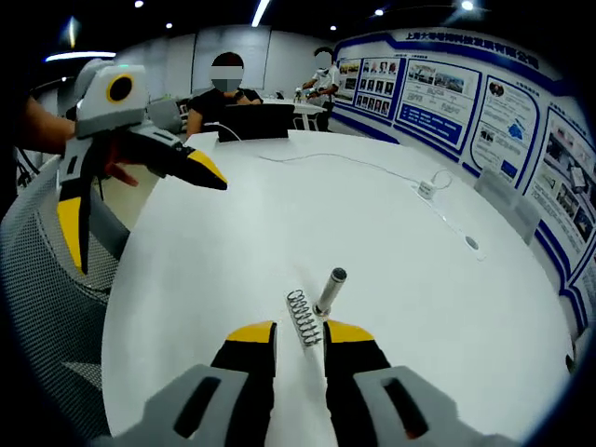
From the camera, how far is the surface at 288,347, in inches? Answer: 5.5 inches
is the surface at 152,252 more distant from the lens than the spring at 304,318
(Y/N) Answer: Y
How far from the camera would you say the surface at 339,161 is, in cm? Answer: 48.3 centimeters
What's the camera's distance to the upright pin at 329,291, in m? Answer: 0.144 meters
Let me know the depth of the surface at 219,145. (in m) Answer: 0.489 meters
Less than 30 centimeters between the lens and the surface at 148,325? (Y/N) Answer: Y
